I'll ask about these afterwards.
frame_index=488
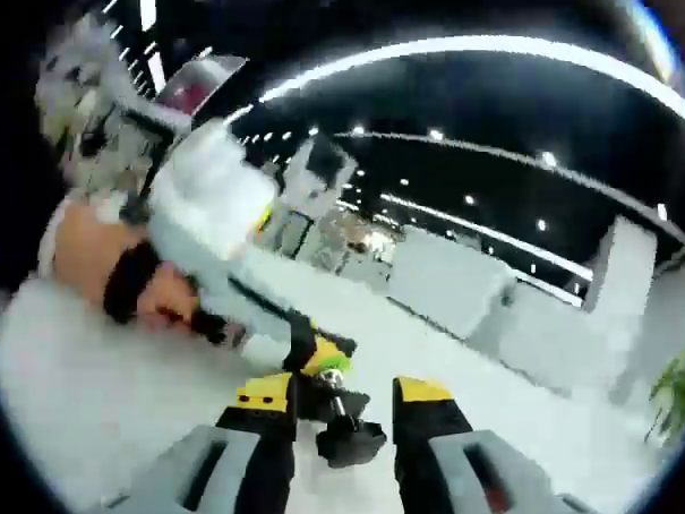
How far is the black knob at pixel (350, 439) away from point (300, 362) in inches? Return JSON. {"value_in": 2.7}
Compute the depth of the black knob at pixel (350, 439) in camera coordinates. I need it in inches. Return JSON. {"value_in": 3.6}
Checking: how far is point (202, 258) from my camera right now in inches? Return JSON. {"value_in": 4.8}
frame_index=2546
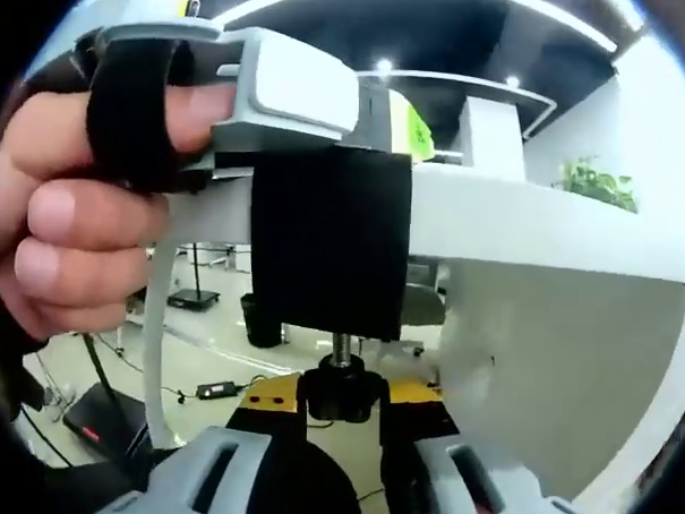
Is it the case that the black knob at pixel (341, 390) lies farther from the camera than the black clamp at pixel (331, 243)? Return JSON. {"value": true}
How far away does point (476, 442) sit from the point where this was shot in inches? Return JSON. {"value_in": 1.8}
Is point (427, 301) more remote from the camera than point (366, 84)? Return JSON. {"value": true}
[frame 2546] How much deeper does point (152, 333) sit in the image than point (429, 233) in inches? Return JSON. {"value_in": 15.5}
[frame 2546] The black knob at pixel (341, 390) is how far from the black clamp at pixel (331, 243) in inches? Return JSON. {"value_in": 2.5}
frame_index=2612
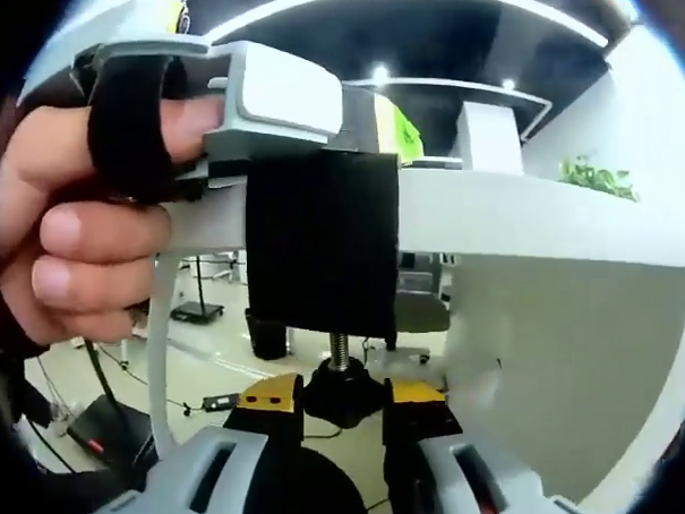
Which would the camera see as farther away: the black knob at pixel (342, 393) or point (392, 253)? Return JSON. {"value": "black knob at pixel (342, 393)"}
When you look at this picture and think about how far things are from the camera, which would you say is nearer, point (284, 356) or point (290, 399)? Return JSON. {"value": "point (290, 399)"}
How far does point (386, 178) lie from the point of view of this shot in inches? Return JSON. {"value_in": 2.5}
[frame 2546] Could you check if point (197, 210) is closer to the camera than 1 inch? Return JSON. {"value": false}
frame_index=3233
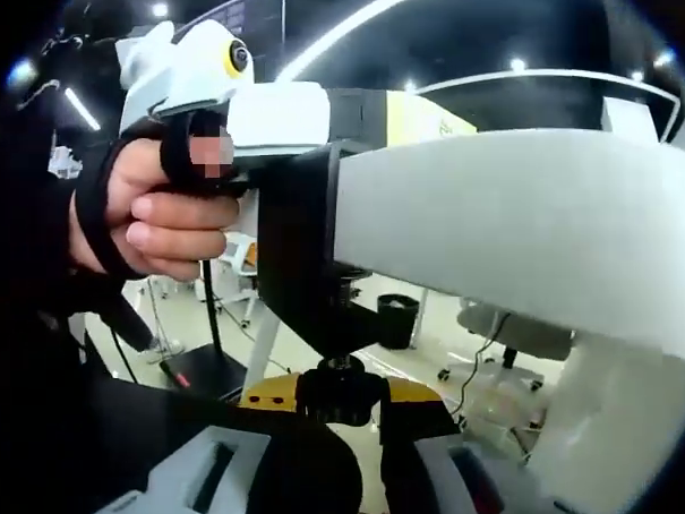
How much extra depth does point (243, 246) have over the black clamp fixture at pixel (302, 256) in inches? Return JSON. {"value_in": 56.8}
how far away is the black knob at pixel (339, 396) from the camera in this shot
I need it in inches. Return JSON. {"value_in": 3.3}
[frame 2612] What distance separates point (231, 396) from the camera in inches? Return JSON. {"value_in": 35.1}
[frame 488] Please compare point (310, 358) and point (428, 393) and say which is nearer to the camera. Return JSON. {"value": "point (428, 393)"}
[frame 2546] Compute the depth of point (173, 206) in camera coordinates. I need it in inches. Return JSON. {"value_in": 3.2}
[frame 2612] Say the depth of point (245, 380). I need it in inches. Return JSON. {"value_in": 42.7}
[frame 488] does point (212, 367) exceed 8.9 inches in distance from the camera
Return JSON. {"value": false}
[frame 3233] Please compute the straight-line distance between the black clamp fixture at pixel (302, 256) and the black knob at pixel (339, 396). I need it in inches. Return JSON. {"value_in": 2.5}
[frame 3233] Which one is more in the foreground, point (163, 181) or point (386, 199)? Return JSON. {"value": "point (386, 199)"}
